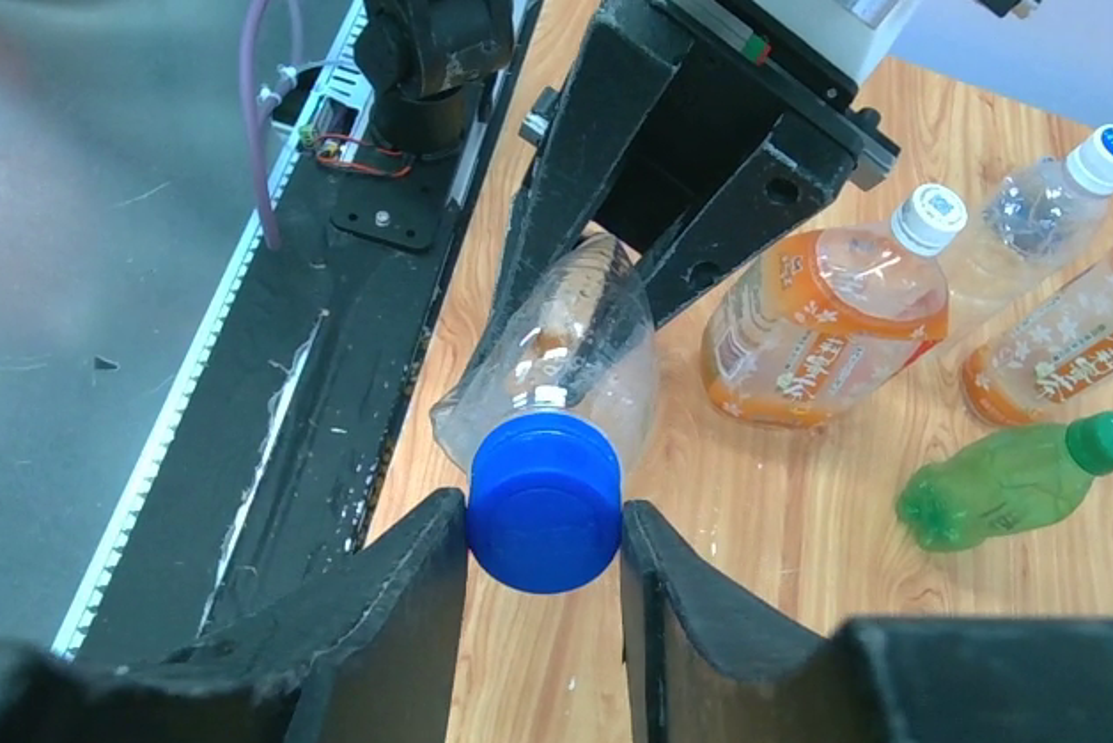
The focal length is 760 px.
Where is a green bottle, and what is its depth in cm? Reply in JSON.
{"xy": [1014, 479], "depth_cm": 43.0}
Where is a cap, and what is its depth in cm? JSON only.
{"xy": [544, 469], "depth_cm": 13.6}
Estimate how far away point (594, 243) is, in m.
0.202
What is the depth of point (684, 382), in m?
0.532
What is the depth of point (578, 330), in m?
0.174
